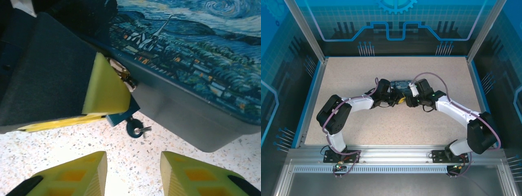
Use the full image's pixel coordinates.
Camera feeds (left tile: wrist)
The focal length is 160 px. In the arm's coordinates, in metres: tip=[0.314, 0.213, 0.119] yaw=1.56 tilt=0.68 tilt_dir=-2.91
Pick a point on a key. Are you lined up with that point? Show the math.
Key: at (136, 129)
Spot straight below the gripper: (149, 144)
Gap right in the picture ≈ -0.001 m
Gap up in the picture ≈ 0.017 m
Picture right, in the arm's axes = (cos(yaw), sin(yaw)) = (cos(1.56), sin(1.56)) = (0.011, 1.000)
Picture up, in the arm's axes = (-sin(yaw), cos(yaw)) = (-1.000, 0.011)
Move = gap right · picture right + gap up · picture up = -0.001 · (0.011, 1.000) + 0.017 · (-1.000, 0.011) = (-0.017, -0.001) m
Target = tip + move = (0.314, 0.213) + (-0.017, -0.001) = (0.297, 0.212) m
Distance to move = √((-0.017)² + (-0.001)²) = 0.017 m
Lined up (within 0.02 m)? 0.017 < 0.02, so yes
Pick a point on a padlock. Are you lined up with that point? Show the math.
Padlock: at (123, 76)
Spot straight below the gripper: (149, 144)
Gap right in the picture ≈ -0.008 m
Gap up in the picture ≈ 0.053 m
Picture right, in the arm's axes = (cos(yaw), sin(yaw)) = (cos(1.56), sin(1.56)) = (0.011, 1.000)
Picture up, in the arm's axes = (-sin(yaw), cos(yaw)) = (-1.000, 0.011)
Move = gap right · picture right + gap up · picture up = -0.008 · (0.011, 1.000) + 0.053 · (-1.000, 0.011) = (-0.053, -0.007) m
Target = tip + move = (0.314, 0.213) + (-0.053, -0.007) = (0.261, 0.206) m
Distance to move = √((-0.053)² + (-0.007)²) = 0.053 m
Lined up (within 0.02 m)? 0.053 ≥ 0.02, so no
